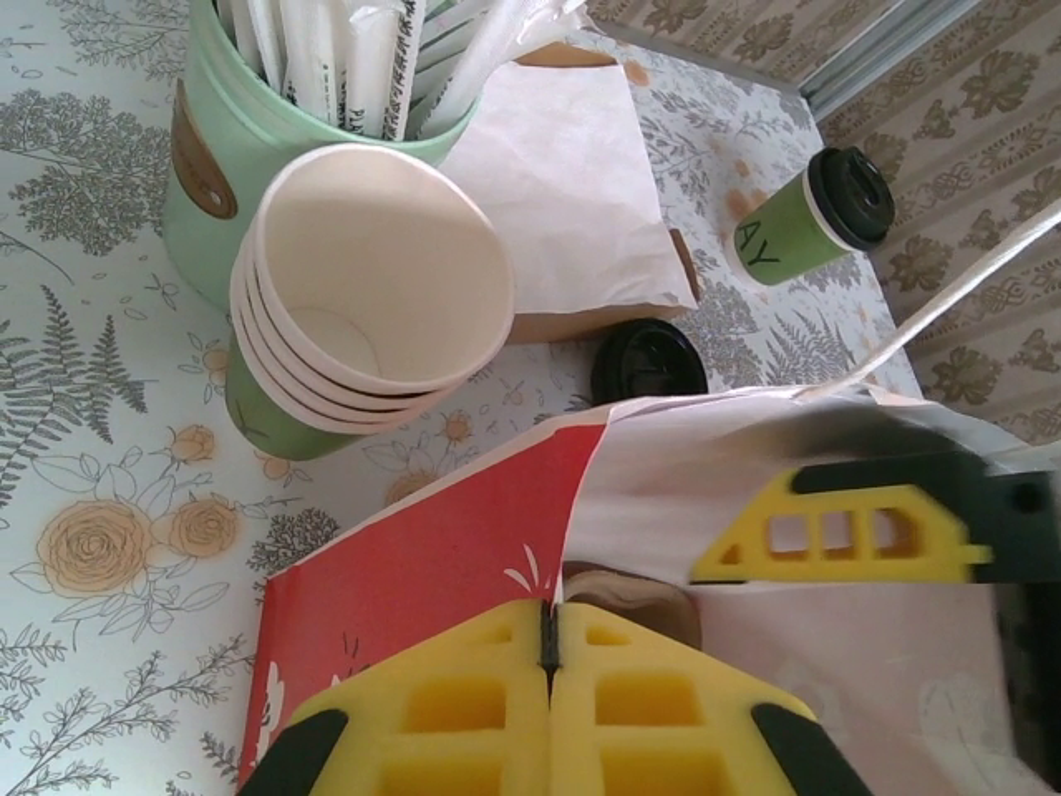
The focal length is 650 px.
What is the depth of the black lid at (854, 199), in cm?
50.6
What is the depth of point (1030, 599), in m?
0.150
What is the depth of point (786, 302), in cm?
61.4
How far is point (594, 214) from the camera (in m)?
0.437
